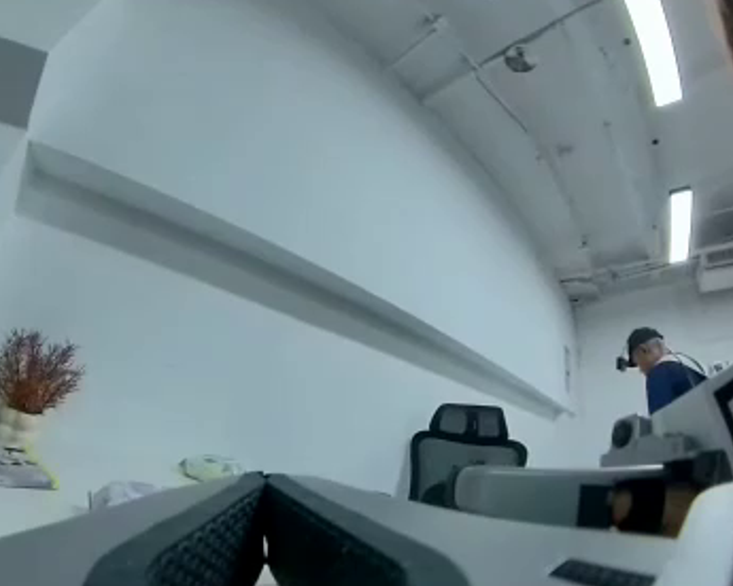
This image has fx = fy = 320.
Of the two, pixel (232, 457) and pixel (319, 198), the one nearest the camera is pixel (232, 457).
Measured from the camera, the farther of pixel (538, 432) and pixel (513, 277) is pixel (538, 432).
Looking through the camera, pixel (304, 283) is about 1.28 m away.
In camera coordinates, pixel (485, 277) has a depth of 2.26 m.
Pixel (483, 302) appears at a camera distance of 2.15 m.
